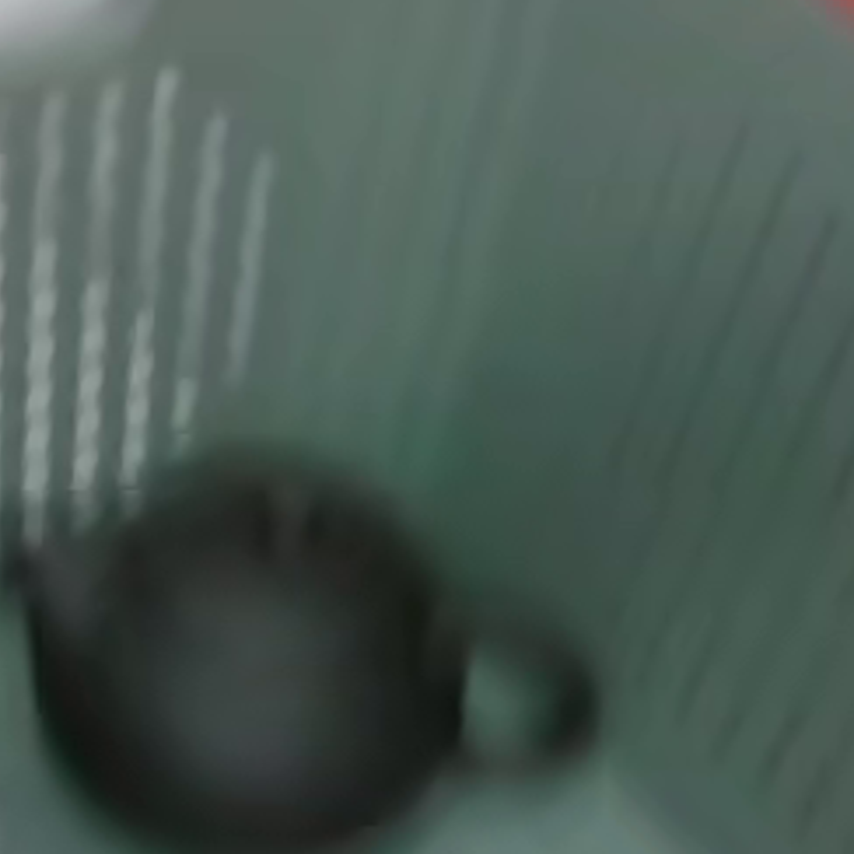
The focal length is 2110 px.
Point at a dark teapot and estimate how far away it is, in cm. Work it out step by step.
Location: (250, 652)
Opposite edges: (221, 462), (370, 836)
Apparent size = sqrt((370 - 221)^2 + (836 - 462)^2) = 403 px
Actual size: about 8.3 cm
Depth = focal length * actual size / apparent size = 2110 * 8.3 / 403 = 43.5 cm
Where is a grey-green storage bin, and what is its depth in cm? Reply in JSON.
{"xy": [512, 103], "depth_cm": 39.9}
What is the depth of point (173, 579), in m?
0.41
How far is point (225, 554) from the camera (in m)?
0.42
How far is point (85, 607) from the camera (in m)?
0.41
